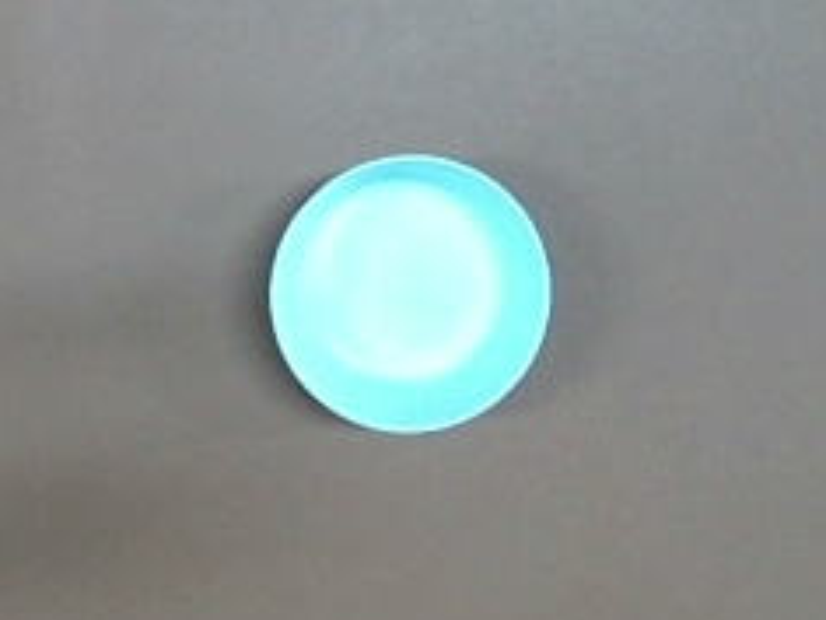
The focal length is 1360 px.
the blue bowl @ (411, 292) width (real) = 0.122 metres.
